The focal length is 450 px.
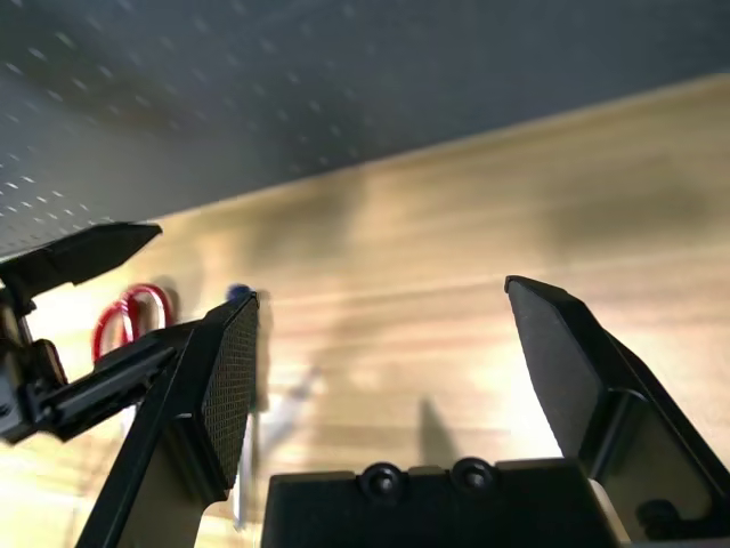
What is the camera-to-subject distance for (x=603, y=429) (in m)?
0.08

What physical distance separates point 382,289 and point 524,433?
0.400ft

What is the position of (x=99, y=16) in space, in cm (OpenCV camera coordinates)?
(-13.9, -13.8, 23.8)

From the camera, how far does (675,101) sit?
0.26 metres

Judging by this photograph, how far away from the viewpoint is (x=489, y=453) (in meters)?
0.24

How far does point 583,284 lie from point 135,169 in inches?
13.39

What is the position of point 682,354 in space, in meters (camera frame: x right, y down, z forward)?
(0.158, 0.039, 0.217)

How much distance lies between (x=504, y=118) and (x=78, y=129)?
0.985 ft

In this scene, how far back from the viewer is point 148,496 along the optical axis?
72 millimetres

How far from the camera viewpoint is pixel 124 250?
0.887ft

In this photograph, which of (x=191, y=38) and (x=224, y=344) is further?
(x=191, y=38)

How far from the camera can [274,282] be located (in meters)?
0.34

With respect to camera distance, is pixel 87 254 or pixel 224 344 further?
pixel 87 254

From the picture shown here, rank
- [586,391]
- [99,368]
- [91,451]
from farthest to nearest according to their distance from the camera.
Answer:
[91,451] → [99,368] → [586,391]

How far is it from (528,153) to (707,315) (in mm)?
135

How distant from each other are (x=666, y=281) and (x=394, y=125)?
0.19 meters

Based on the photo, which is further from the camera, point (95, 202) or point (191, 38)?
point (95, 202)

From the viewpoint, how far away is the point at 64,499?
0.37 meters

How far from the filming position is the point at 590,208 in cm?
25.7

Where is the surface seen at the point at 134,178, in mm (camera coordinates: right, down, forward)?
(-190, -80, 375)

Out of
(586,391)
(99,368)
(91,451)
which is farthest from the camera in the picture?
(91,451)

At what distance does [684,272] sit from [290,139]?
0.844ft

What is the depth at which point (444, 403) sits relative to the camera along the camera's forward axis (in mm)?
258
